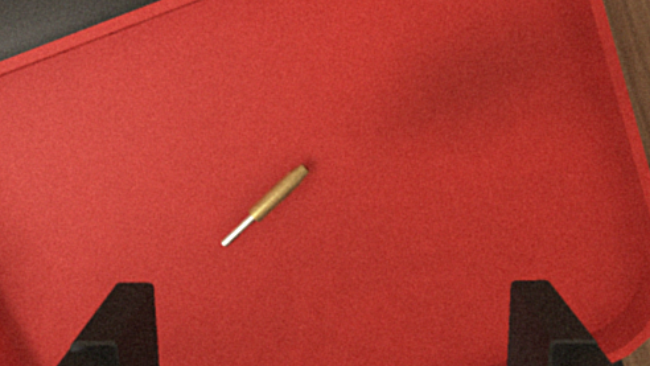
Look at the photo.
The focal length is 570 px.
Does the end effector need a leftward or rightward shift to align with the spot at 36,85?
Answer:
left
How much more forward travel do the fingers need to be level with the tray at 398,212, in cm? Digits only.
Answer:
10.1
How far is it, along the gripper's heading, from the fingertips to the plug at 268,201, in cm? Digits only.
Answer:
9.4
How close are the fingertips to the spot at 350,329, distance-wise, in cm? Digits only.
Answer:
12.0
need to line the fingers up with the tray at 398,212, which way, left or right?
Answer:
right
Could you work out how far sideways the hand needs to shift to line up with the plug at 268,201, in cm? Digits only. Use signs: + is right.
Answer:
-2.4
